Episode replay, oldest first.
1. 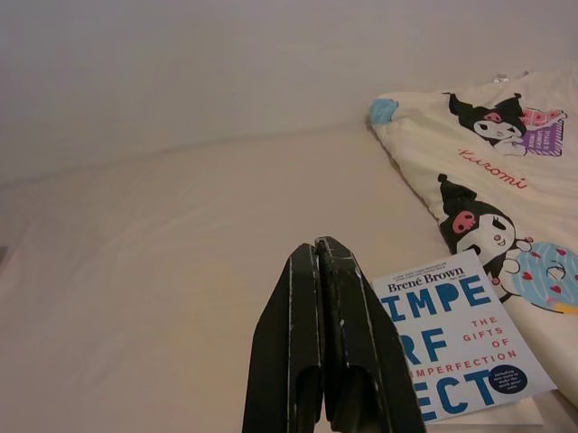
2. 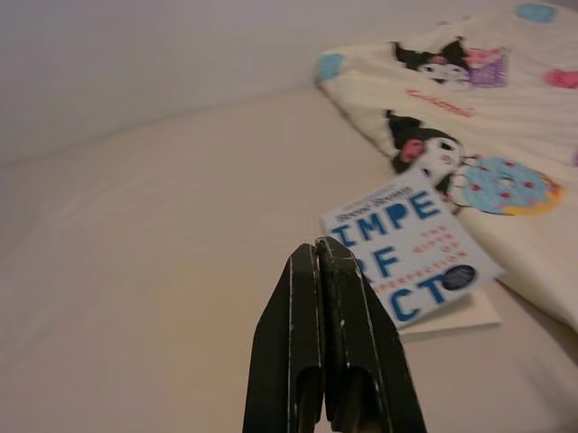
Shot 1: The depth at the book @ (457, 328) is 0.424 meters.
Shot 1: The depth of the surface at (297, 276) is 0.085 meters.
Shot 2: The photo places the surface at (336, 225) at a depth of 0.466 meters.
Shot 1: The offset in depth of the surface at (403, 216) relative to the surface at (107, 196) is -0.171 meters.
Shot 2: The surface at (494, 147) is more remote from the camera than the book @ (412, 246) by 0.145 meters.
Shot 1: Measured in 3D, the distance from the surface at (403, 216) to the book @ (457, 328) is 0.254 meters.
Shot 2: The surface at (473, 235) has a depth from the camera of 0.422 meters.
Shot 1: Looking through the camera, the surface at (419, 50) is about 0.867 meters away.
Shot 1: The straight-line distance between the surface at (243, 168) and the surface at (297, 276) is 0.748 meters.
